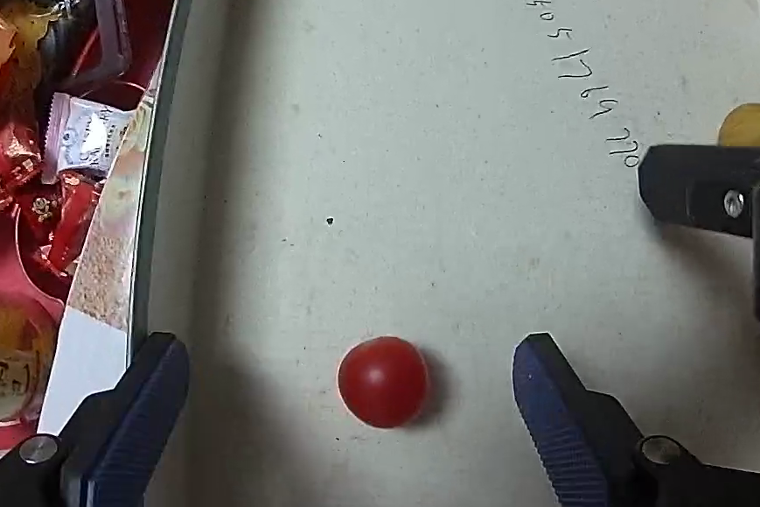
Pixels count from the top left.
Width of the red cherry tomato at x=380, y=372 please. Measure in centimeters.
I'd say 2.1 cm.
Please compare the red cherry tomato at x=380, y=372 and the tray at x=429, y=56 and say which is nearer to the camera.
The red cherry tomato is closer to the camera.
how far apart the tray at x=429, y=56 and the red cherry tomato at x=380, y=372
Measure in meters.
I'd say 0.089 m.
